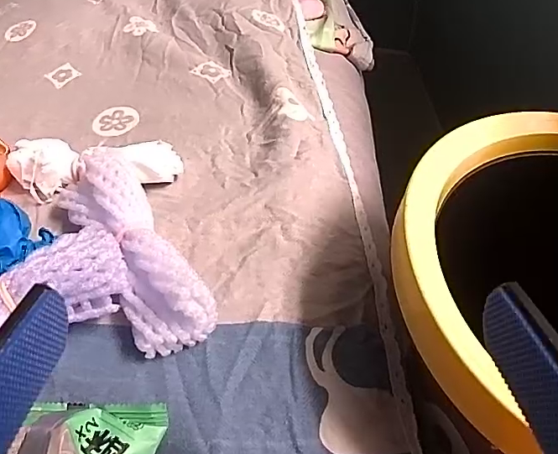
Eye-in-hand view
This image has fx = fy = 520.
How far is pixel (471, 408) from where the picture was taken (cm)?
Approximately 17.4 cm.
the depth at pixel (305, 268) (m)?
I'd say 0.299 m.
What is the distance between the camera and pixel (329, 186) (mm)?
Close to 363 mm.
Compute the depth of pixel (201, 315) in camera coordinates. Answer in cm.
The camera is 24.1 cm from pixel (201, 315).
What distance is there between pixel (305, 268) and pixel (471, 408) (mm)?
~144 mm
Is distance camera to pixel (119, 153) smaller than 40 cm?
Yes
